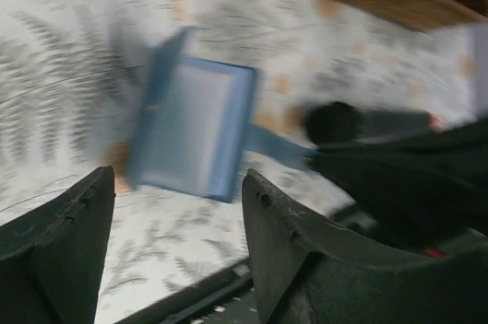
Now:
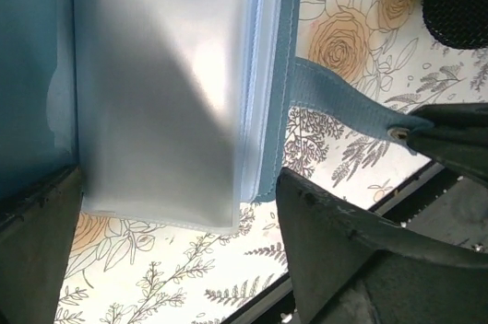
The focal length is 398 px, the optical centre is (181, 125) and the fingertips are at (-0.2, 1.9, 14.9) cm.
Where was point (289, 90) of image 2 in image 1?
[245, 139]
